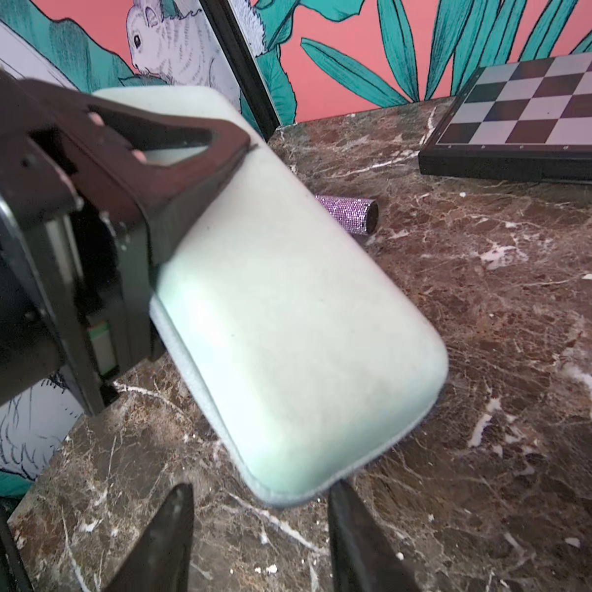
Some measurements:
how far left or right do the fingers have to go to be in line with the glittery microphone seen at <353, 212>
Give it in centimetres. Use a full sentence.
The left/right gap between the gripper fingers and the glittery microphone seen at <353, 212> measures 10 centimetres to the right.
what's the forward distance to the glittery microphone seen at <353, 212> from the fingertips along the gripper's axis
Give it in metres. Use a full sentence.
Projected onto the approach axis, the distance from the fingertips to the glittery microphone seen at <353, 212> comes to 0.31 metres.
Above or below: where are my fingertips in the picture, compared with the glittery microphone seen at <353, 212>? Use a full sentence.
In the picture, the fingertips are below the glittery microphone seen at <353, 212>.
